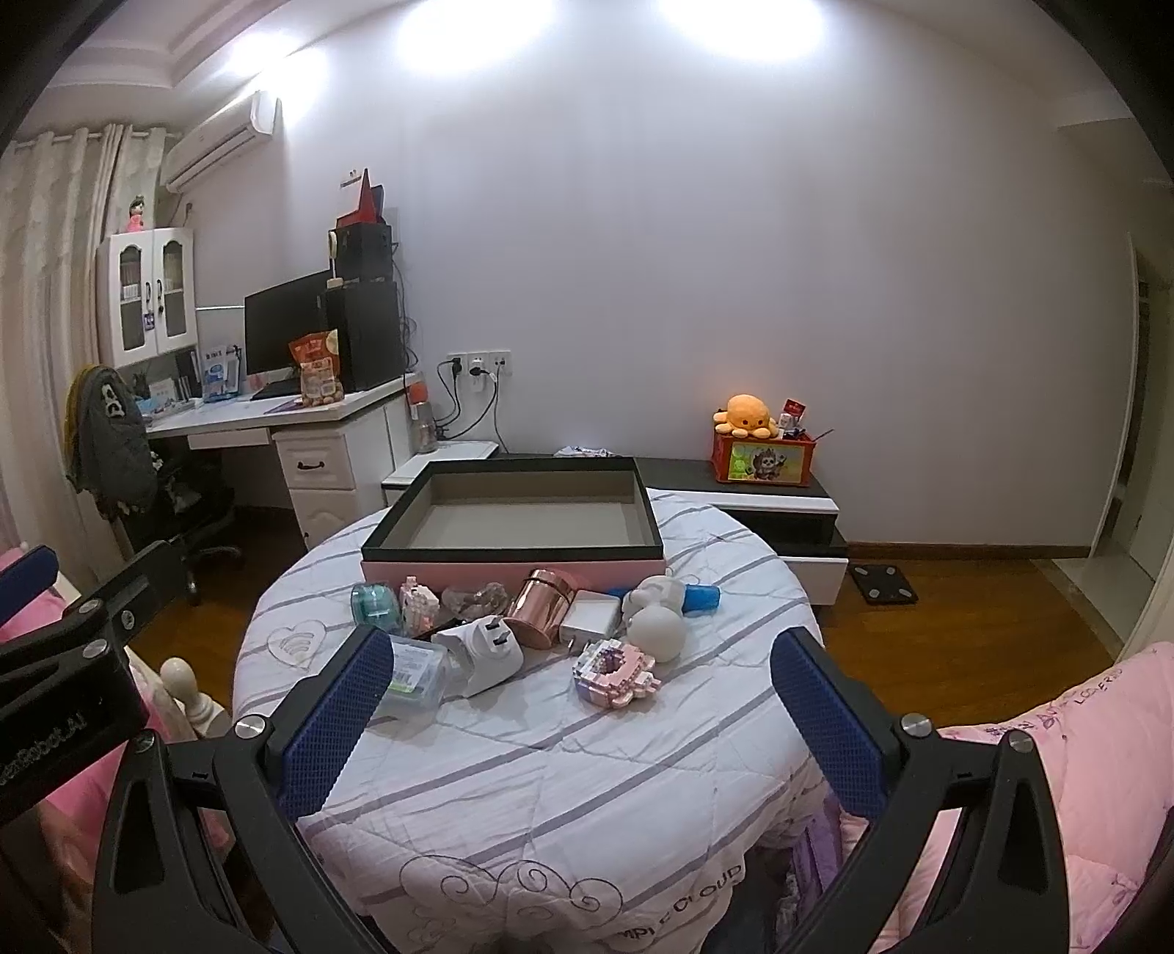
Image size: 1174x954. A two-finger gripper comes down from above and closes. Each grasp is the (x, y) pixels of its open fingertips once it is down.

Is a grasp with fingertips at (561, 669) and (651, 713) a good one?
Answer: No

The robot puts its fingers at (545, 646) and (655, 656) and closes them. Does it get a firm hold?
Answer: No

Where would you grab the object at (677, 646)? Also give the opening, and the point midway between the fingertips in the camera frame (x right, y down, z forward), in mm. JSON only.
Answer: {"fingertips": [[622, 633], [688, 656]], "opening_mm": 57, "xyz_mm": [59, 111, 340]}

